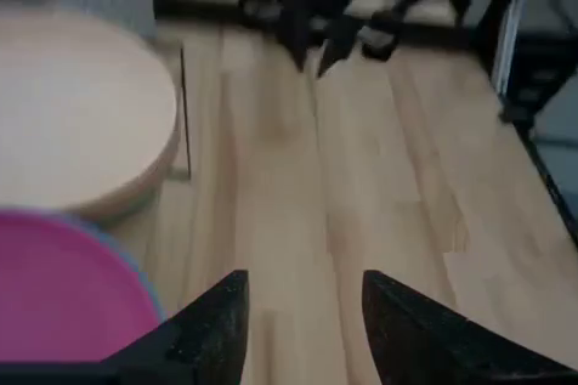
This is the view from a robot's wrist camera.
Prompt: Viewed in portrait after a clockwise quarter-turn, does the pink plate at [11, 290] lie toward the top or bottom?
Response: Top.

Prompt: To lose sight of the tan plate at [33, 96] as quickly as possible by panning, which way should the camera go, left or right?
Response: Right.

